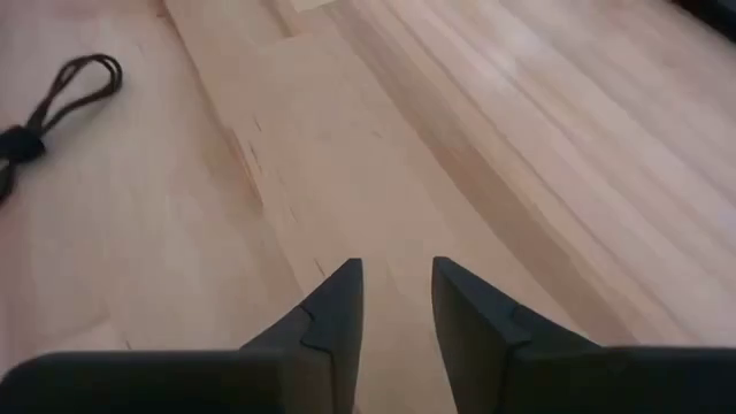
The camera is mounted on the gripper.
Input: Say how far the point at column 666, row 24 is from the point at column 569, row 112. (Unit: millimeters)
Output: About 146 mm
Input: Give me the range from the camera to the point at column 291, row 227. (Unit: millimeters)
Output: About 213 mm
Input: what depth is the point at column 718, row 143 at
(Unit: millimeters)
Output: About 248 mm
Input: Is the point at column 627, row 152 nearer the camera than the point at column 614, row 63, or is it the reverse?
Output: The point at column 627, row 152
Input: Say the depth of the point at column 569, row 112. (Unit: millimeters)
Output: About 259 mm
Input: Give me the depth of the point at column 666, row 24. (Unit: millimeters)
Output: About 308 mm
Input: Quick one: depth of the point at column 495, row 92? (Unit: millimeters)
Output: About 267 mm
